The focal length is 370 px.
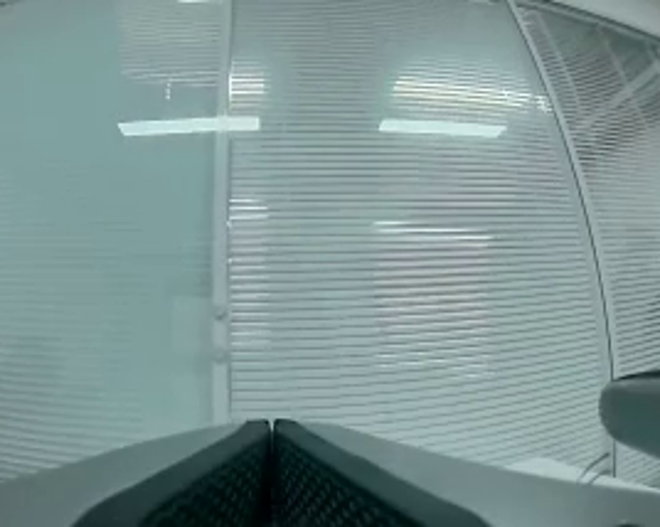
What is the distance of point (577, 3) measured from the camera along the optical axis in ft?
4.38

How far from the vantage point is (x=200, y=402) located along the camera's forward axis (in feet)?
2.62

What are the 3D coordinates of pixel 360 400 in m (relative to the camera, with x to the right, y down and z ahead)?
(0.078, 0.326, 0.874)

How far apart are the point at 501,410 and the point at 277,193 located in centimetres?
81.3

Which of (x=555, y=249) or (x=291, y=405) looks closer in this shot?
(x=291, y=405)

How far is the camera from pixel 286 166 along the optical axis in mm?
952

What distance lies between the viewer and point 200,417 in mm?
793

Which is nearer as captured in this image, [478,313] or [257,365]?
[257,365]

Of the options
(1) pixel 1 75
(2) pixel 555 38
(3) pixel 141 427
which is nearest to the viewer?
(3) pixel 141 427

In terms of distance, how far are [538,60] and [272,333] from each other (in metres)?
1.31

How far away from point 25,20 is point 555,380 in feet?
6.79

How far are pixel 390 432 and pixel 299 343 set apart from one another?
30.8 cm

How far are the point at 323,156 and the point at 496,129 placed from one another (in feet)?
1.87

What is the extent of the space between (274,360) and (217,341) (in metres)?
0.14

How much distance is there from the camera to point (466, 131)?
107.6 cm

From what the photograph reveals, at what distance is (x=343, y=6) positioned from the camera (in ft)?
3.63

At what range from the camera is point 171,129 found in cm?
90.8

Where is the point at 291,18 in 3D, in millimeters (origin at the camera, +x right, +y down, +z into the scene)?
(-103, -799, 1059)

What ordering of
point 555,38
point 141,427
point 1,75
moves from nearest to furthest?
point 141,427 → point 1,75 → point 555,38

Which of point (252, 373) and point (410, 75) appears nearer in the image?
point (252, 373)

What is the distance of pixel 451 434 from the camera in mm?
896

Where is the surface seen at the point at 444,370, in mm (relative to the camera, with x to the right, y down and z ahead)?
(289, 269, 924)

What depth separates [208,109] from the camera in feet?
3.08
